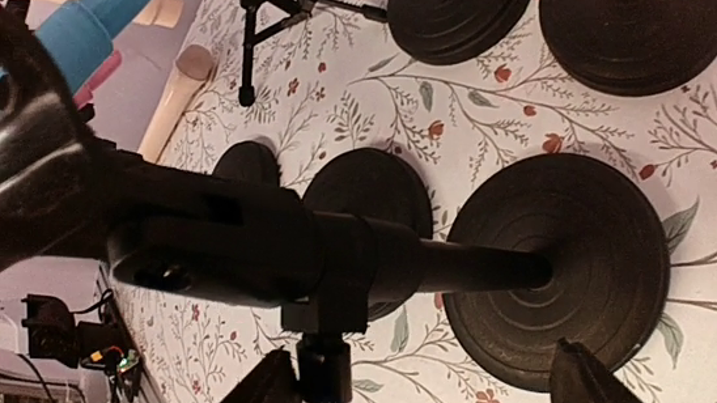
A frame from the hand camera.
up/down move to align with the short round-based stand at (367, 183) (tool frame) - 5.3 cm down
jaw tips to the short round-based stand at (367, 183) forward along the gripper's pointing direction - 17.5 cm
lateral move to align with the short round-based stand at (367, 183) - 3.3 cm to the left
